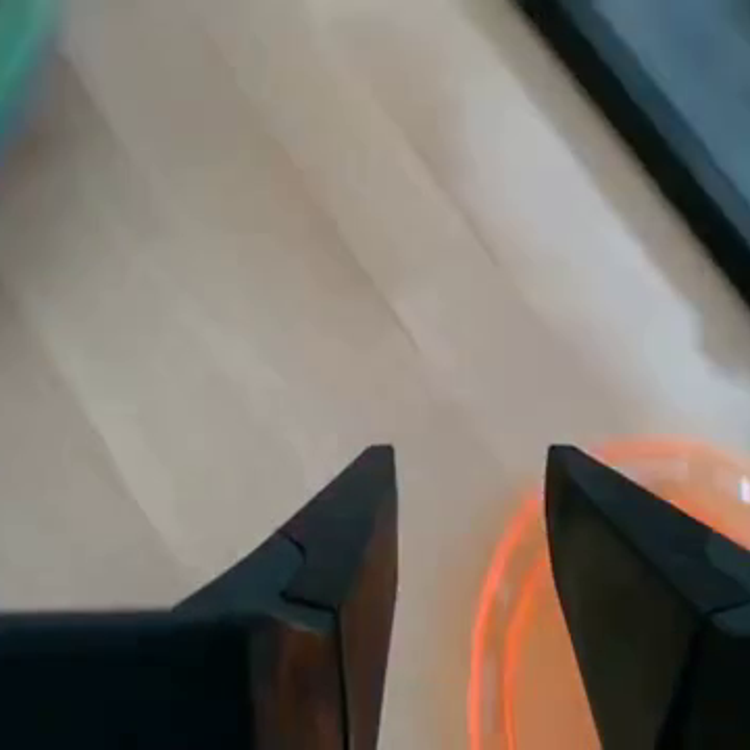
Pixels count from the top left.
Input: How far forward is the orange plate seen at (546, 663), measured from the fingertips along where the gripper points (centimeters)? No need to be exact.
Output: Approx. 6 cm.
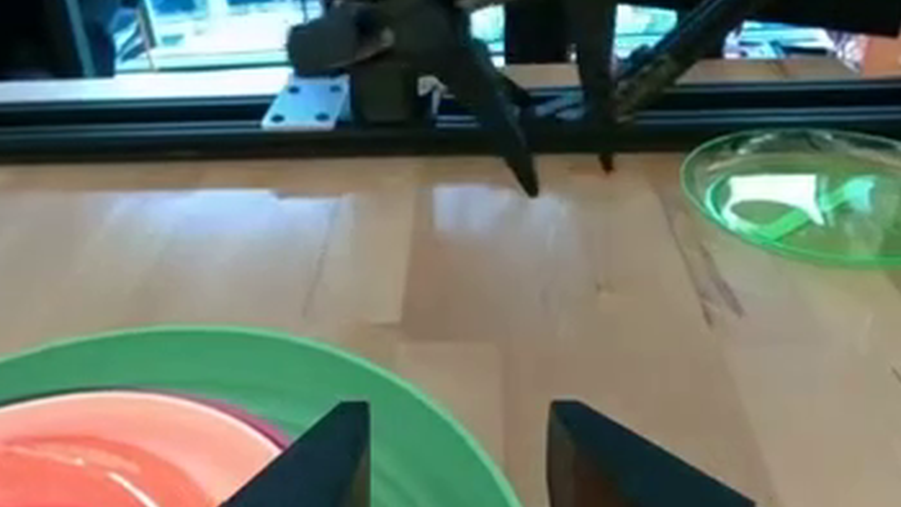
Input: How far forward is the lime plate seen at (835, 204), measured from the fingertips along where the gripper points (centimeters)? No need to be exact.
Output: Approx. 35 cm.
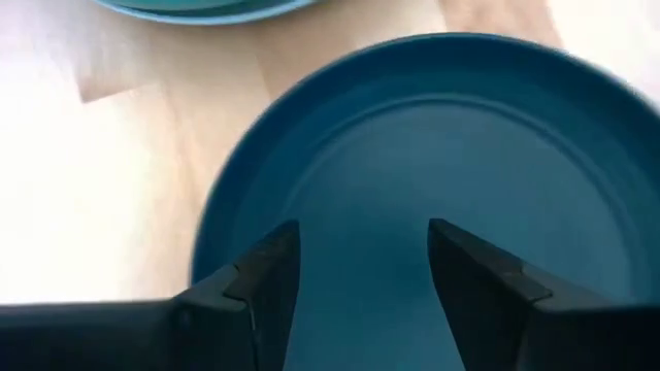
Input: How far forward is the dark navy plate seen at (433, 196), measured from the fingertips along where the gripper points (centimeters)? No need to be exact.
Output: Approx. 4 cm.
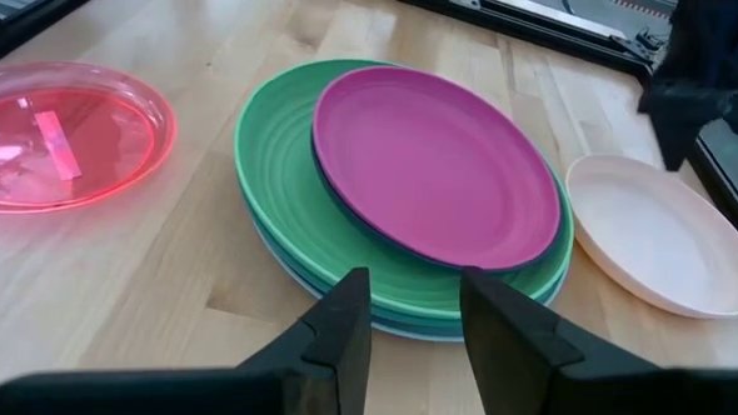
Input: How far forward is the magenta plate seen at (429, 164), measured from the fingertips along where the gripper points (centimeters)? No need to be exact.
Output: Approx. 20 cm.
